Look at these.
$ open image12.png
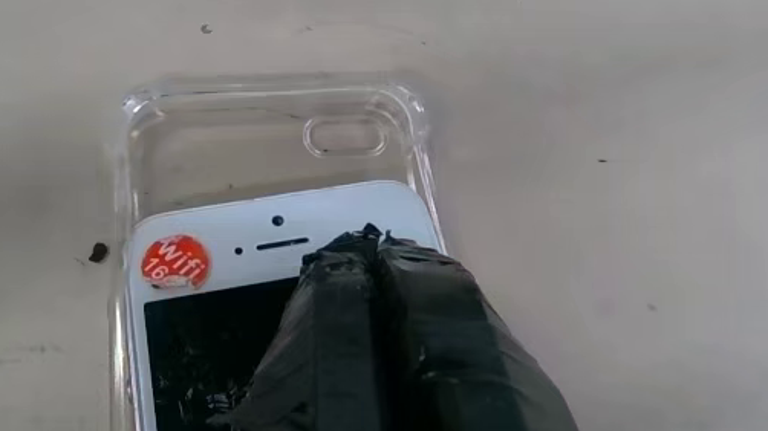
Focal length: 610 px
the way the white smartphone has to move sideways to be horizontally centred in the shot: right.
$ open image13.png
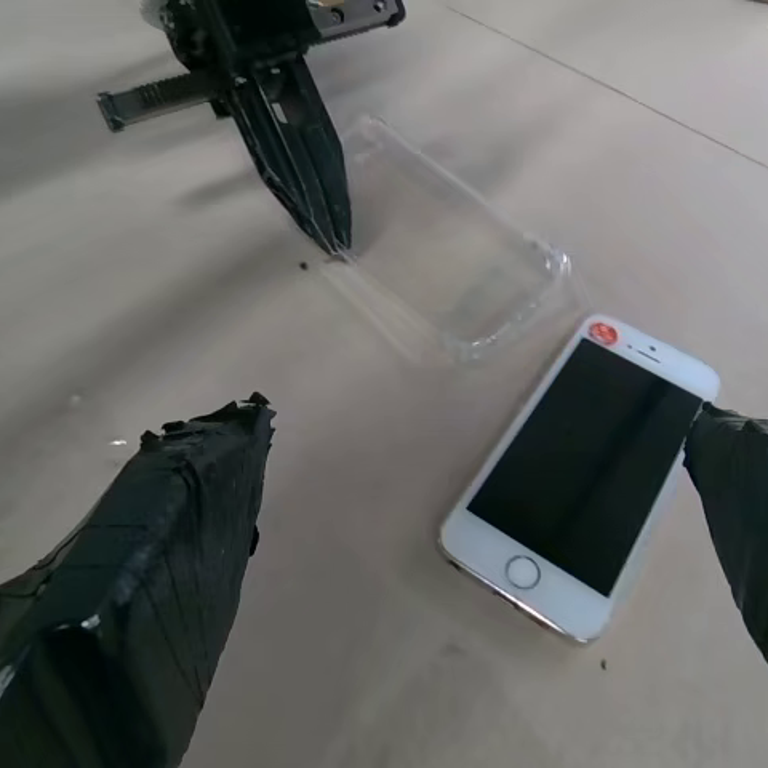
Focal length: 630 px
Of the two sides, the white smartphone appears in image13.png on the right.
